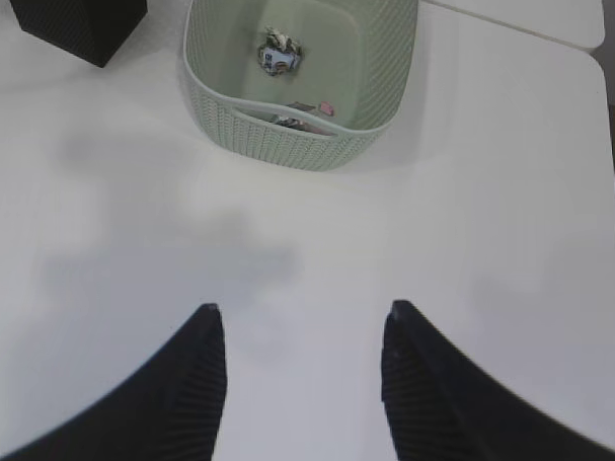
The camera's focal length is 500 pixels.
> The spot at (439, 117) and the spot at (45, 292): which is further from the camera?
The spot at (439, 117)
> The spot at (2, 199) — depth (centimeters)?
Approx. 34.4 cm
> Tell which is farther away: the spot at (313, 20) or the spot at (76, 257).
The spot at (313, 20)
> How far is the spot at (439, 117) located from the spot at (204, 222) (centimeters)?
Approx. 23.1 cm
